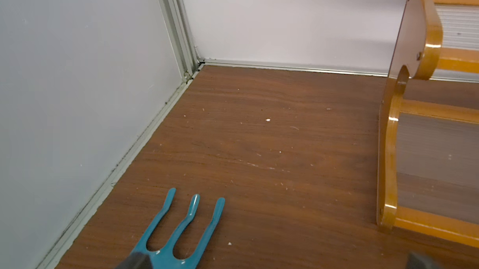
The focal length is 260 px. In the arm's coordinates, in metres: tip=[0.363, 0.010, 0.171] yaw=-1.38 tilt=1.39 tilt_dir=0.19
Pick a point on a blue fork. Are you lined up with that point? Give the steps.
Blue fork: at (174, 244)
Going straight down, the gripper lands: below the picture
Gap right in the picture ≈ -0.102 m
Gap up in the picture ≈ 0.085 m
Picture right, in the arm's axes = (cos(yaw), sin(yaw)) = (cos(-1.38), sin(-1.38)) = (0.190, -0.982)
Picture up, in the arm's axes = (-sin(yaw), cos(yaw)) = (0.982, 0.190)
Move = gap right * picture right + gap up * picture up = -0.102 * (0.190, -0.982) + 0.085 * (0.982, 0.190) = (0.064, 0.116) m
New position = tip + move = (0.363, 0.010) + (0.064, 0.116) = (0.427, 0.126) m
Distance to move = sqrt(0.064^2 + 0.116^2) = 0.132 m
Lined up (within 0.02 m)? 0.132 >= 0.02, so no
